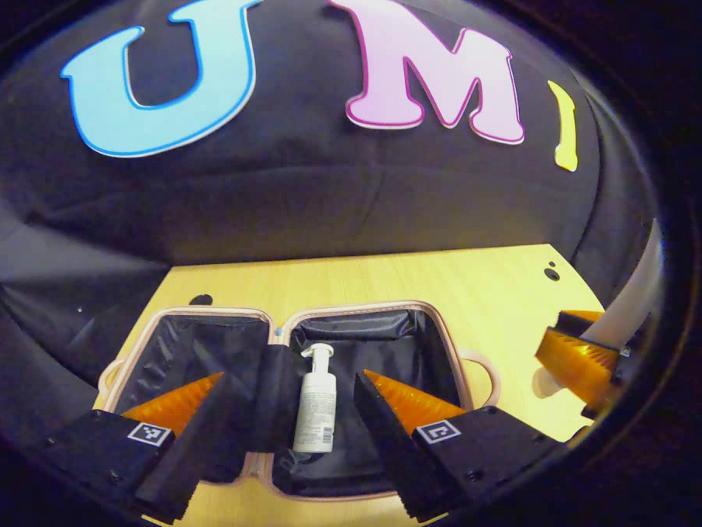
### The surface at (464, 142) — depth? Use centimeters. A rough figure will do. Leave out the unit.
30

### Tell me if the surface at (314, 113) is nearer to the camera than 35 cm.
yes

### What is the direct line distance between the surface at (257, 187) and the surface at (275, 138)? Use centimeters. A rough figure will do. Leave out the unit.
8

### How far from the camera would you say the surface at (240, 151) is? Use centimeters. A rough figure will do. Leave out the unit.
25

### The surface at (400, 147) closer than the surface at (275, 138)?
no

